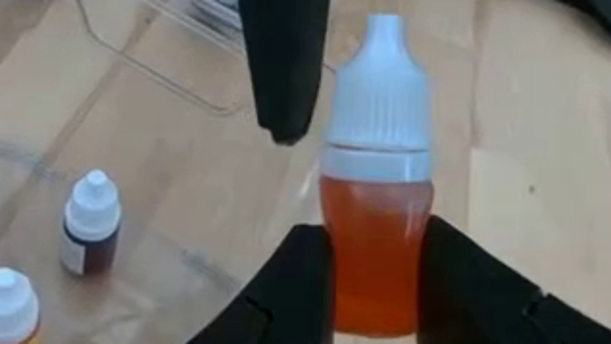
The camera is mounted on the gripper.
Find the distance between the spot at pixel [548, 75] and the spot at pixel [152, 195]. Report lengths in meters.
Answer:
~0.276 m
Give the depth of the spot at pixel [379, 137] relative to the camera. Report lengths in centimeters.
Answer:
9.4 cm from the camera.
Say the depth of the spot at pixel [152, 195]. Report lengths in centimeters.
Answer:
It's 25.6 cm away.
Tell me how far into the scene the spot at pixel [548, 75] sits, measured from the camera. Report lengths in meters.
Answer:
It's roughly 0.402 m from the lens.
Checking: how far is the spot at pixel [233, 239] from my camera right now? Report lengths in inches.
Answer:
It's about 10.0 in away.
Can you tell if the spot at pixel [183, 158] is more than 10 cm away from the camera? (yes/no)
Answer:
Yes.
